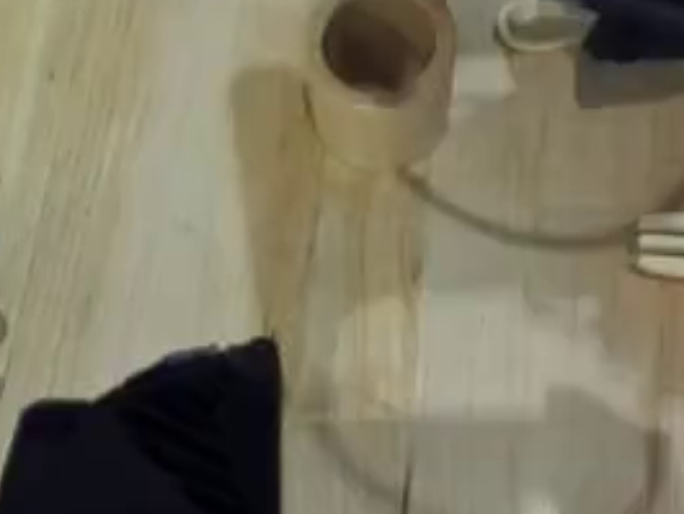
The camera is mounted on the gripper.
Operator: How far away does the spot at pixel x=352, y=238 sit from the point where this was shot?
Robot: 39.8 cm
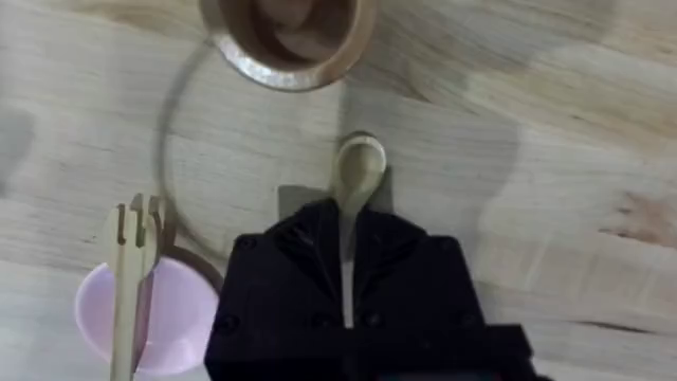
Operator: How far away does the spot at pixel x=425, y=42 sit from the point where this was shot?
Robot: 18.1 cm
